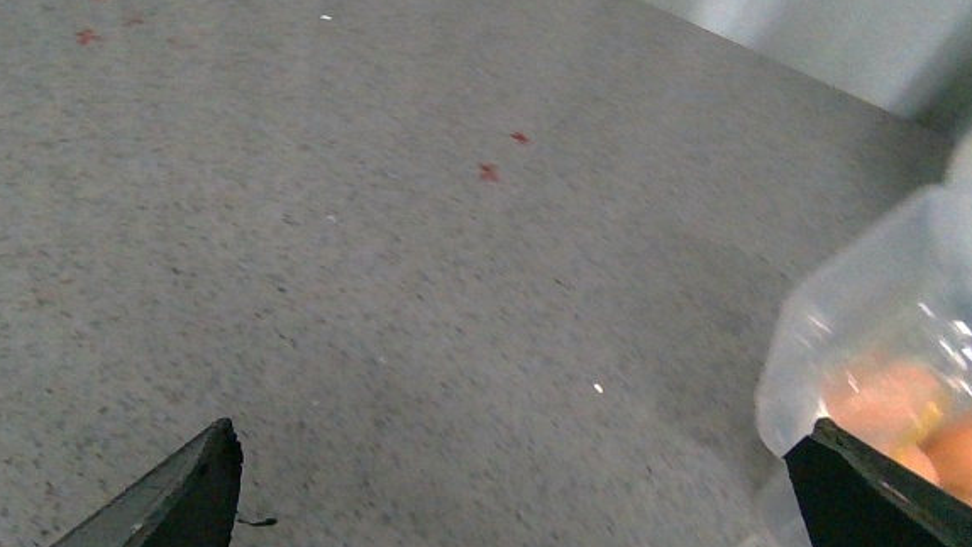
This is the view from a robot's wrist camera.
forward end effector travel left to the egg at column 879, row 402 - 13.5 centimetres
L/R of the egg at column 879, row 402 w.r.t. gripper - right
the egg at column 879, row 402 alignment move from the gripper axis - 16.1 centimetres right and 9.9 centimetres down
